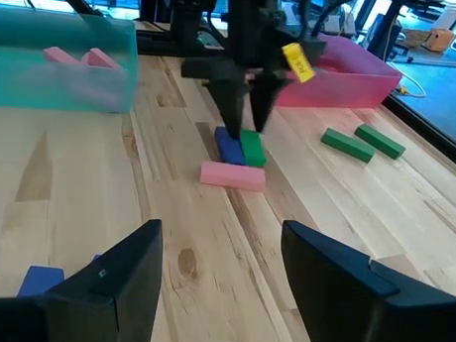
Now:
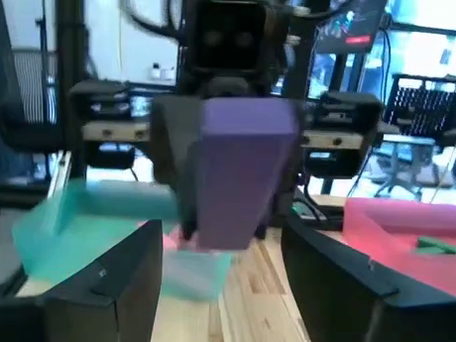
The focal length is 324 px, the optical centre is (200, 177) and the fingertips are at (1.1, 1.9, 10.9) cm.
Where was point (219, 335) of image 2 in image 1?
[131, 136]
